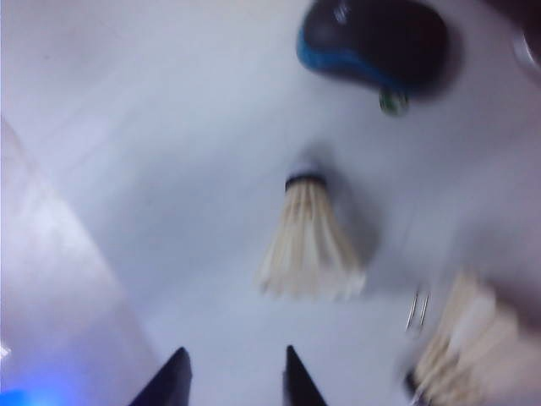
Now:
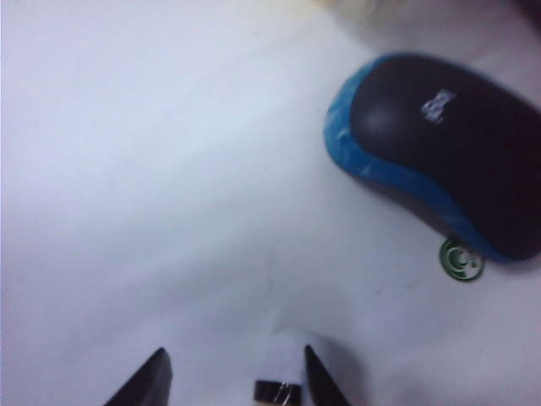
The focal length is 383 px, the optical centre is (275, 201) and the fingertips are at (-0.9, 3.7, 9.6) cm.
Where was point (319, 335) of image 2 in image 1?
[316, 156]
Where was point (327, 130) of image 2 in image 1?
[297, 49]
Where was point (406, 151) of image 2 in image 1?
[333, 43]
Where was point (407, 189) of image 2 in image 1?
[341, 65]
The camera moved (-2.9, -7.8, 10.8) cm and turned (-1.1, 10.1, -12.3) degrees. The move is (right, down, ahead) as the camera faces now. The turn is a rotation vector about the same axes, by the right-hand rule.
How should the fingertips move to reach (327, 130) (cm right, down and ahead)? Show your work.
Same point in image 1: (297, 49)
Lens distortion: small
With the camera's turn undone = (297, 49) rotated by (1.1, -10.1, 12.3) degrees = (263, 42)
Shift in y = 42 − 130 = -88 px
Pixels from centre = 42 − 201 = -159 px
Depth = (focal length × move down − pixels from centre × move ahead) / shift = (383 × (-7.8) − (-159) × 10.8) / (-88) = (-2987.4 − (-1717.2)) / (-88) = -1270.2 / (-88) = 14.4 cm
Right of the camera = (x − centre x) × depth / focal length = (327 − 275) × 14.4 / 383 = 2.0 cm
Down from the camera = (y − centre y) × depth / focal length = (130 − 201) × 14.4 / 383 = -2.7 cm
Offset = (right, down, depth) − fingertips = (2.0, -2.7, 14.4) − (-0.9, 3.7, 9.6) = (2.9, -6.4, 4.8) cm
Between the fingers? no
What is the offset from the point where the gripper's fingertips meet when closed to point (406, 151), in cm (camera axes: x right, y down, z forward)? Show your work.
Same point in image 1: (333, 43)
Lens distortion: small
With the camera's turn undone = (333, 43) rotated by (1.1, -10.1, 12.3) degrees = (298, 46)
Shift in x = 298 − 406 = -108 px
Pixels from centre = 298 − 275 = 23 px
Depth = (focal length × move right − pixels from centre × move ahead) / shift = (383 × (-2.9) − 23 × 10.8) / (-108) = (-1110.7 − 248.4) / (-108) = -1359.1 / (-108) = 12.6 cm
Right of the camera = (x − centre x) × depth / focal length = (406 − 275) × 12.6 / 383 = 4.3 cm
Down from the camera = (y − centre y) × depth / focal length = (151 − 201) × 12.6 / 383 = -1.6 cm
Offset = (right, down, depth) − fingertips = (4.3, -1.6, 12.6) − (-0.9, 3.7, 9.6) = (5.2, -5.3, 3.0) cm
Between the fingers? no
